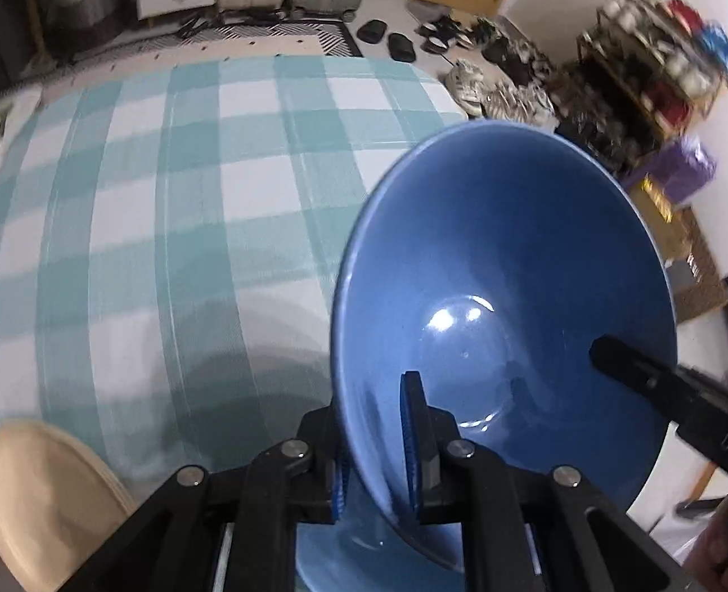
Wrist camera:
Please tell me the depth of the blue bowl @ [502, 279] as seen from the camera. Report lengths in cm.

16.7

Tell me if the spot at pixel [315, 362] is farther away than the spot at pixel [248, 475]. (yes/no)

yes

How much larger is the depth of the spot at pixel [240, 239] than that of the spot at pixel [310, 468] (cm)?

23.4

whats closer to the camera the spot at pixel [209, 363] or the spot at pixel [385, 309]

spot at pixel [385, 309]

